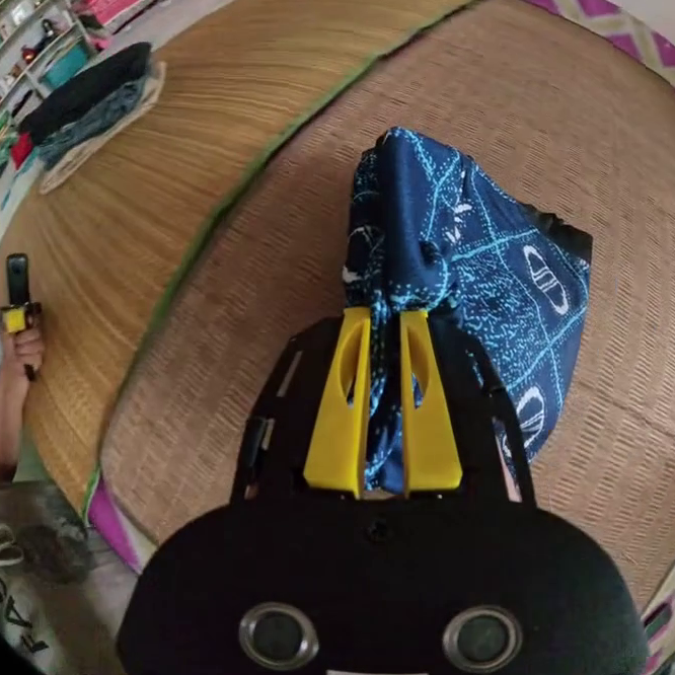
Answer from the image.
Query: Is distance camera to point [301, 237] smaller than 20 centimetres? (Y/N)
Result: N
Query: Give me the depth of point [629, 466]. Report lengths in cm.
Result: roughly 23.2 centimetres
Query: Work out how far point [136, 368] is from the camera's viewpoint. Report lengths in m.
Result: roughly 0.380 metres
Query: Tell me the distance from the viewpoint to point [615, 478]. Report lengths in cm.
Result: roughly 23.5 centimetres
